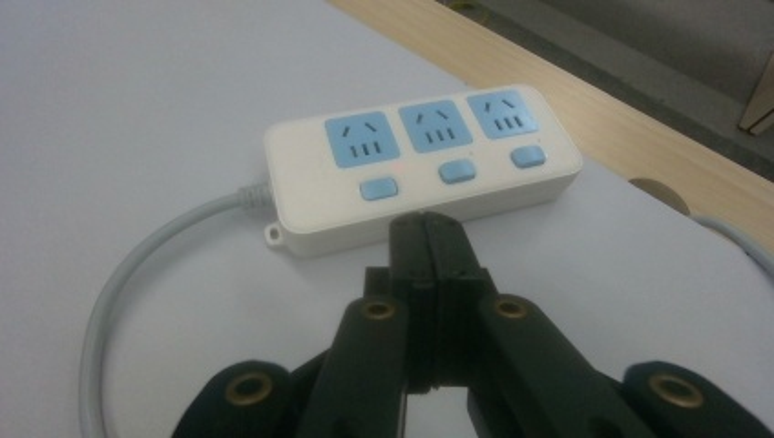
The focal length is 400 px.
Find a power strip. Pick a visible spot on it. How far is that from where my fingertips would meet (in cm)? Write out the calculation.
Where the fingertips would meet: pixel (417, 242), depth ≈ 11.2 cm
Power strip: pixel (420, 165), depth ≈ 20.7 cm
Ahead = object depth - fingertip depth = 20.7 - 11.2 = 9.5 cm
Right of the fingertips ≈ 0.9 cm
Down from the fingertips ≈ -3.5 cm
Distance = sqrt(ahead^2 + right^2 + down^2) = sqrt(9.5^2 + 0.9^2 + (-3.5)^2) = 10.2 cm
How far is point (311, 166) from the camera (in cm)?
20.1
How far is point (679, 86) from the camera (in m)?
1.431
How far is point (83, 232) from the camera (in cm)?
20.5
